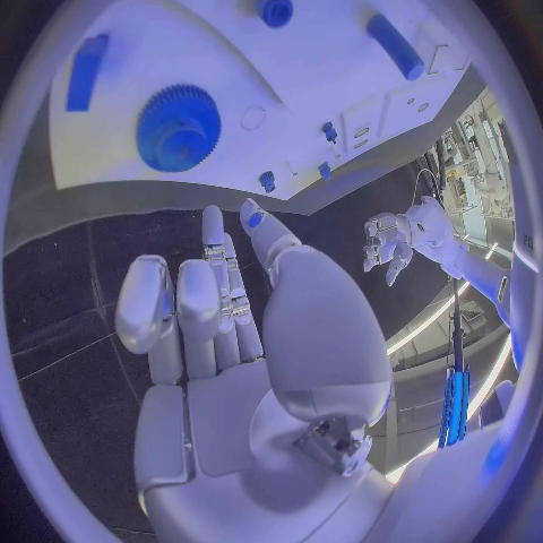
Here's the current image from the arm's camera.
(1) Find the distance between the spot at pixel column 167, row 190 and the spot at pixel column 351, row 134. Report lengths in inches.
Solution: 9.5in
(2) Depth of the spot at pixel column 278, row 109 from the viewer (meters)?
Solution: 0.105m
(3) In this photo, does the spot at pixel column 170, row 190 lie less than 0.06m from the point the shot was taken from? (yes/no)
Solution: no
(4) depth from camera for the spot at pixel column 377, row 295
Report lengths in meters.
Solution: 0.969m
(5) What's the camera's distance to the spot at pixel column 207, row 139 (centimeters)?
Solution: 8.7cm
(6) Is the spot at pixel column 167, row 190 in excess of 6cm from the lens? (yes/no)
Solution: yes
